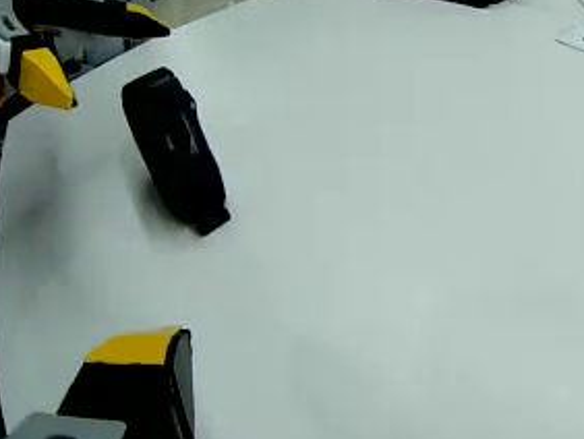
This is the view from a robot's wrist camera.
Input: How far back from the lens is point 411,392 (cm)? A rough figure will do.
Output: 18 centimeters
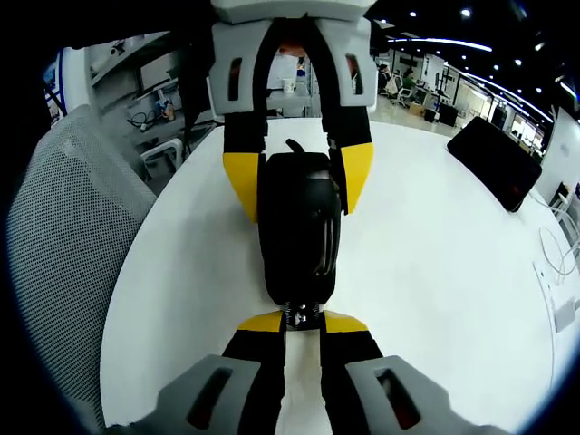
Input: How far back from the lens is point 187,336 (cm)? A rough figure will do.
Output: 11 centimeters
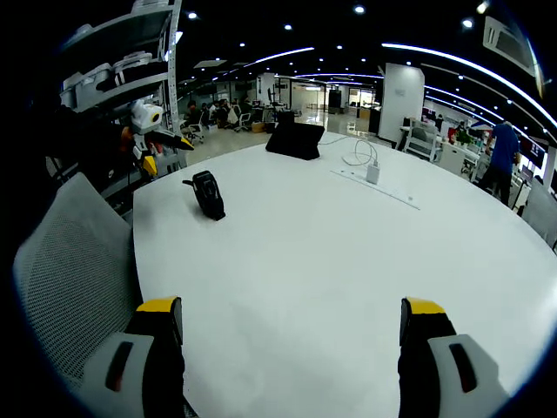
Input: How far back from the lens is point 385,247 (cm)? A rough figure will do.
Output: 29 centimeters
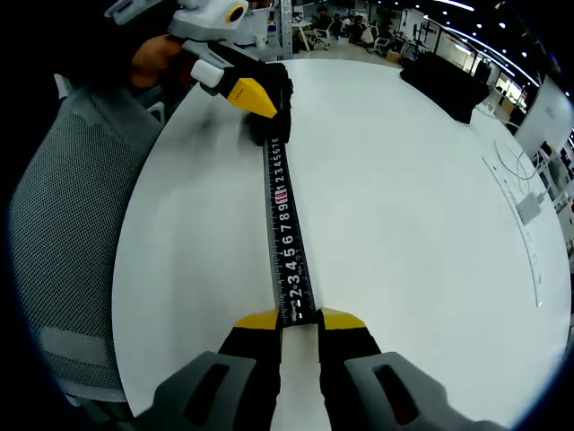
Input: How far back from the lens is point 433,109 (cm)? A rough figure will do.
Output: 27 centimeters
